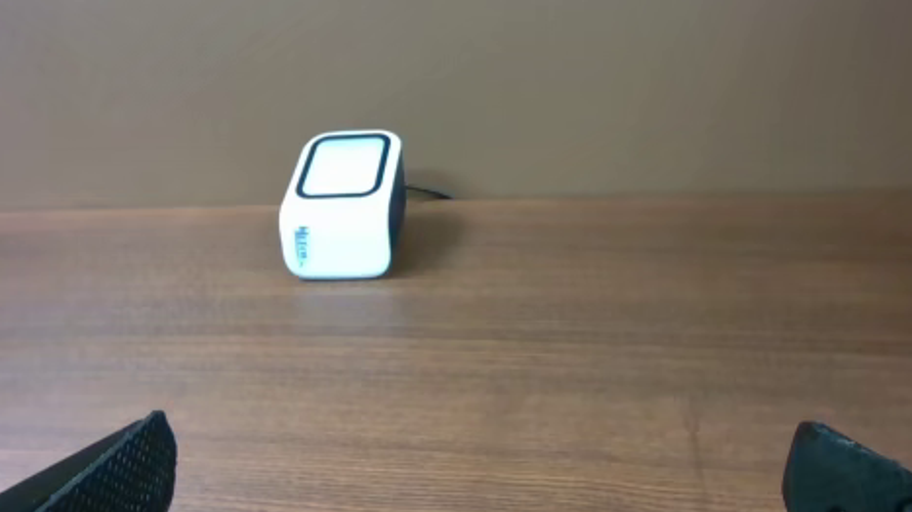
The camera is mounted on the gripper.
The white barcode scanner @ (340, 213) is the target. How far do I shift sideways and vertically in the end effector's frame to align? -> 4.4 inches to the left, 5.2 inches down
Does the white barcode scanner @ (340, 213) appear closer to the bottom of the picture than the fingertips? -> no
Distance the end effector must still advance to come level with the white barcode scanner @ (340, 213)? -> 14.9 inches
